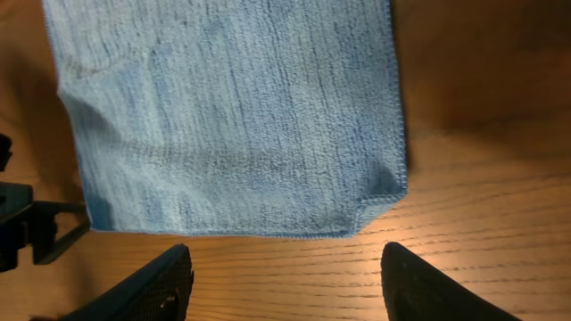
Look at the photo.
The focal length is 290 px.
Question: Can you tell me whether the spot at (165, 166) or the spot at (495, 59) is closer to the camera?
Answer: the spot at (495, 59)

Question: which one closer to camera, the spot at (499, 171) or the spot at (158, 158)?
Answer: the spot at (499, 171)

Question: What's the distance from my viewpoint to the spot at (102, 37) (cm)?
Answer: roughly 25.1 cm

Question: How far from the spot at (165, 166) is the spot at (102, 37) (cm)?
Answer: roughly 12.9 cm

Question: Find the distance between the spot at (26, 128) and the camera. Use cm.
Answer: roughly 35.0 cm

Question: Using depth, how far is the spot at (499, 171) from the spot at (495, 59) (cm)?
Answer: roughly 5.1 cm

